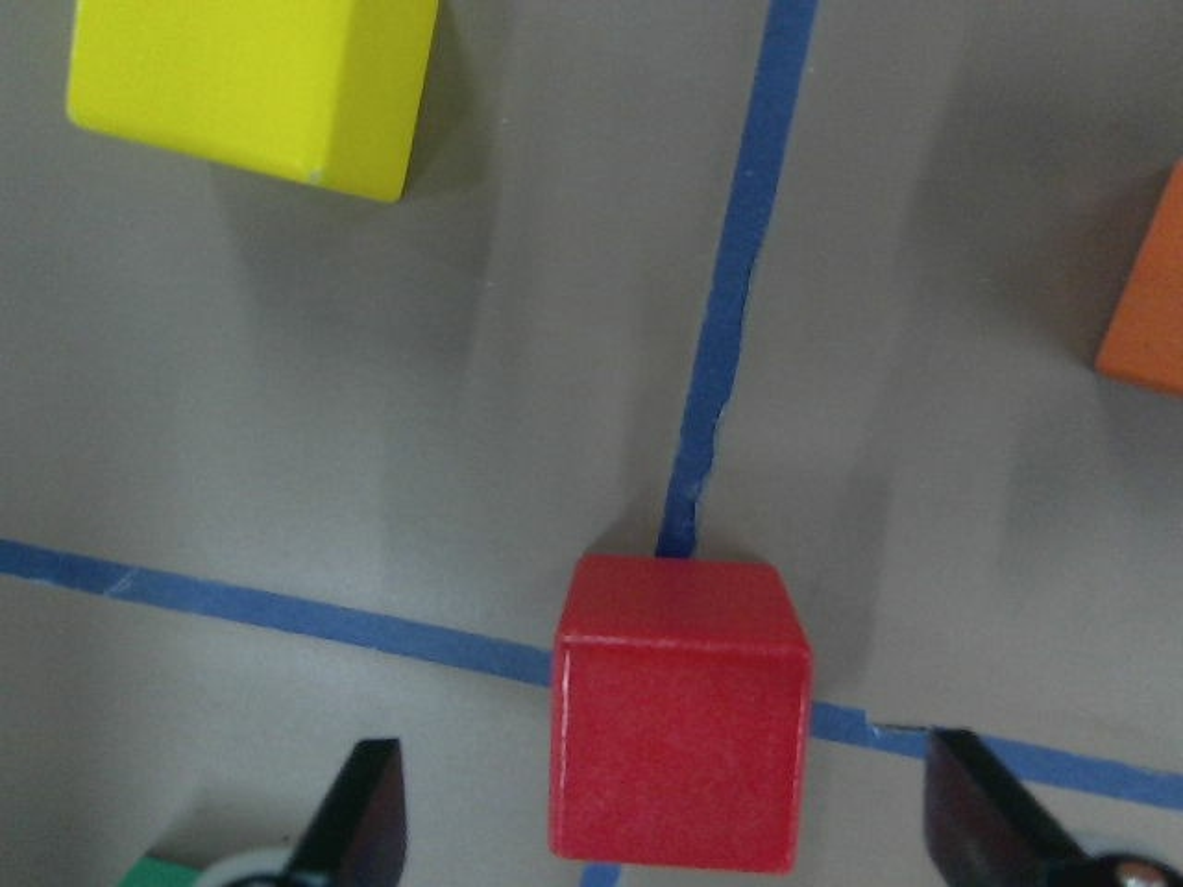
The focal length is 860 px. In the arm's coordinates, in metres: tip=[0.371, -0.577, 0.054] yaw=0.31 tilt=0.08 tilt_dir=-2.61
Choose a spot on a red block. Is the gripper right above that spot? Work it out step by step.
Red block: pixel (679, 719)
Going straight down, the gripper lands at: (658, 735)
Offset right in the image ≈ 0.003 m
Offset up in the image ≈ 0.003 m
Image right, in the arm's axes = (cos(yaw), sin(yaw)) = (cos(0.31), sin(0.31)) = (0.952, 0.305)
Image up, in the arm's axes = (-sin(yaw), cos(yaw)) = (-0.305, 0.952)
Move = offset right × image right + offset up × image up = 0.003 × (0.952, 0.305) + 0.003 × (-0.305, 0.952) = (0.002, 0.004) m
New position = tip + move = (0.371, -0.577) + (0.002, 0.004) = (0.373, -0.573) m
Length of the move = √(0.002² + 0.004²) = 0.004 m
Lined up (within 0.02 m)? 0.004 < 0.02, so yes
